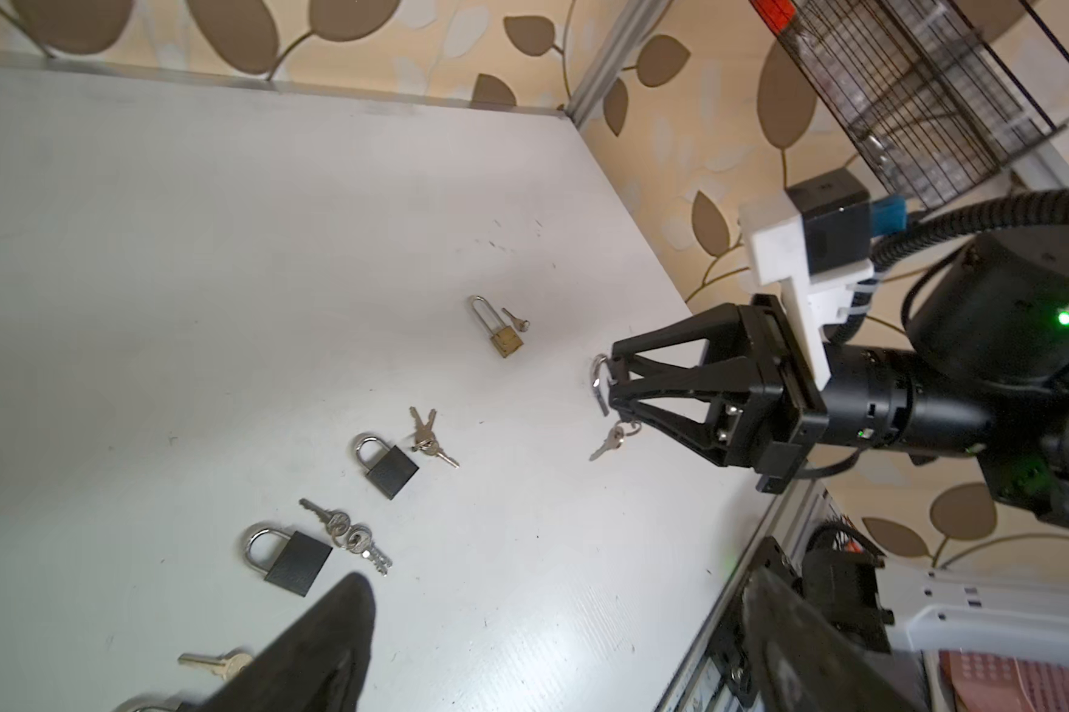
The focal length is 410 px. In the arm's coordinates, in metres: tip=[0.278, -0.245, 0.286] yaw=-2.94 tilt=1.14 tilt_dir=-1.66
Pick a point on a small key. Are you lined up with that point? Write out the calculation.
Small key: at (608, 442)
Going straight down, the gripper lands at: (352, 640)
Error right in the image ≈ 0.223 m
Error up in the image ≈ 0.184 m
Image right, in the arm's axes = (cos(yaw), sin(yaw)) = (cos(-2.94), sin(-2.94)) = (-0.980, -0.200)
Image up, in the arm's axes = (-sin(yaw), cos(yaw)) = (0.200, -0.980)
Move = error right · image right + error up · image up = 0.223 · (-0.980, -0.200) + 0.184 · (0.200, -0.980) = (-0.182, -0.225) m
New position = tip + move = (0.278, -0.245) + (-0.182, -0.225) = (0.096, -0.470) m
Length of the move = √((-0.182)² + (-0.225)²) = 0.289 m
Lined up (within 0.02 m)? 0.289 ≥ 0.02, so no
